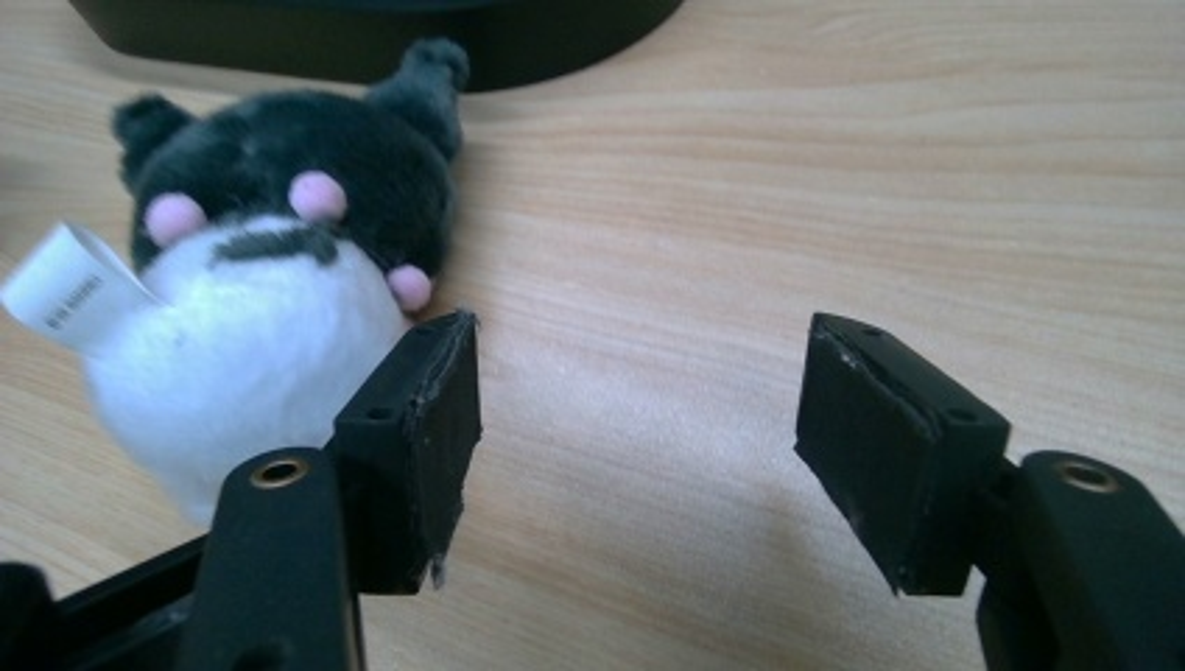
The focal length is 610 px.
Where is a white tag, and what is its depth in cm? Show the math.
Pixel: (79, 286)
Edges: (35, 332), (114, 253)
Apparent size = sqrt((114 - 35)^2 + (332 - 253)^2) = 112 px
True size ≈ 1.7 cm
Depth = focal length * true size / apparent size = 610 * 1.7 / 112 = 9.3 cm
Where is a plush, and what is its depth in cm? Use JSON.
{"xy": [258, 267], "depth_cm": 10.5}
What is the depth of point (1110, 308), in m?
0.13
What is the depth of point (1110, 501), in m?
0.06
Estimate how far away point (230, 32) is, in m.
0.22
